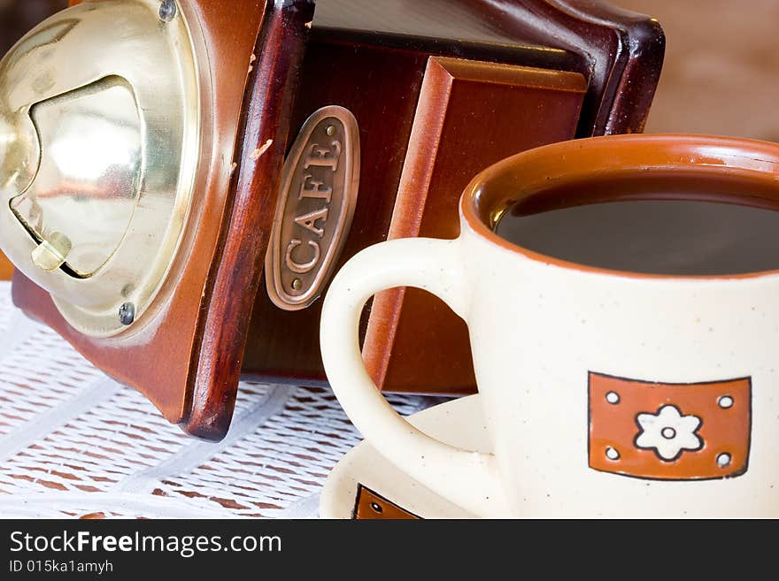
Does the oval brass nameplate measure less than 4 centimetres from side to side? Yes
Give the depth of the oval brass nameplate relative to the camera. 40.2 centimetres
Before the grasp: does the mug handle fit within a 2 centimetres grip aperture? No
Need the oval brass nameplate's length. 5.1 centimetres
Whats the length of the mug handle 5.9 centimetres
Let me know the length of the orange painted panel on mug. 3.2 centimetres
